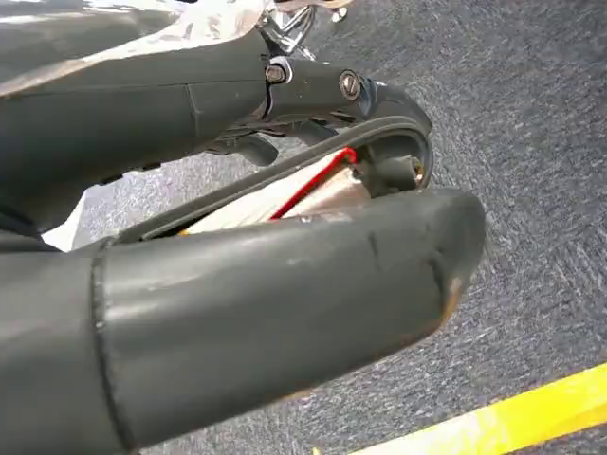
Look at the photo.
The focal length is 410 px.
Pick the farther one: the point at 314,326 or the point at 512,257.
the point at 512,257
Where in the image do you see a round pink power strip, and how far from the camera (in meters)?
no round pink power strip in view
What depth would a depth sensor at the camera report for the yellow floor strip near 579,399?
around 0.395 m
